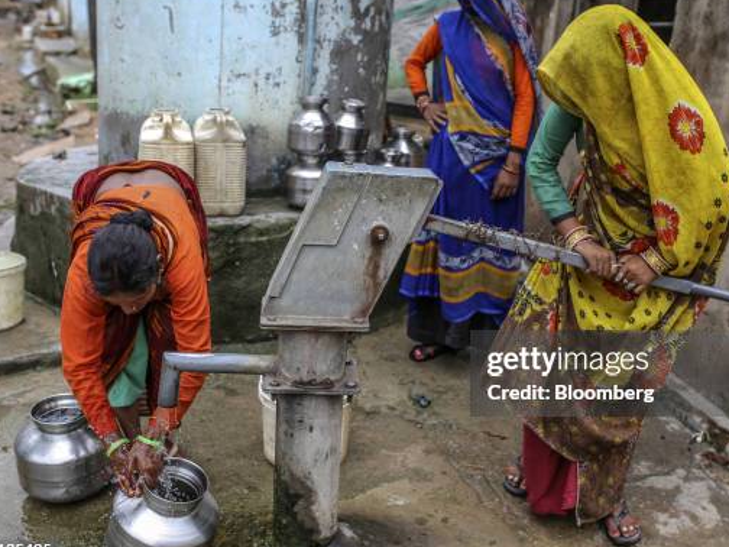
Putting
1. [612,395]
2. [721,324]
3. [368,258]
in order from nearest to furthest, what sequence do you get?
[368,258]
[612,395]
[721,324]

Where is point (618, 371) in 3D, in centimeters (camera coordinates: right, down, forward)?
(85, 33, 274)

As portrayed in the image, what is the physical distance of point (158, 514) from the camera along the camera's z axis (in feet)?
8.49

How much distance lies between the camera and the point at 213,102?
431cm

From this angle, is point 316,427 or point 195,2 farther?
point 195,2

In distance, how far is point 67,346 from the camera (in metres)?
2.63

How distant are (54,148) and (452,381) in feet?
20.1

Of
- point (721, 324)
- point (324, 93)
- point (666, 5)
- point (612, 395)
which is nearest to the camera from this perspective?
point (612, 395)

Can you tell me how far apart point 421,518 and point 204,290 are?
120 centimetres

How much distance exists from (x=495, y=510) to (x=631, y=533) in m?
0.50

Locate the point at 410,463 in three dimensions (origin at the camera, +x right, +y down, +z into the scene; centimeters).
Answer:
(19, 80, 345)

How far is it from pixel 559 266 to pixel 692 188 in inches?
21.2

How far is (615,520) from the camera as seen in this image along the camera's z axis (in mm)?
2996

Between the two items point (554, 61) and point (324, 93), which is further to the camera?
point (324, 93)

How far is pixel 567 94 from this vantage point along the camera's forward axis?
98.1 inches

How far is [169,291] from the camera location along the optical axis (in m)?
2.59

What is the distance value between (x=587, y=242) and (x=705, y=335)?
1.54 metres

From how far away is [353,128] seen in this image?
433cm

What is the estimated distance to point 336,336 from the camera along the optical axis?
240cm

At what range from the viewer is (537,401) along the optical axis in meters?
2.86

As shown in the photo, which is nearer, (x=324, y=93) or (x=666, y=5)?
(x=324, y=93)

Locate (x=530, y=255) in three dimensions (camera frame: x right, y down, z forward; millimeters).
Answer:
(508, -56, 2517)

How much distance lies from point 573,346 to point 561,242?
359mm
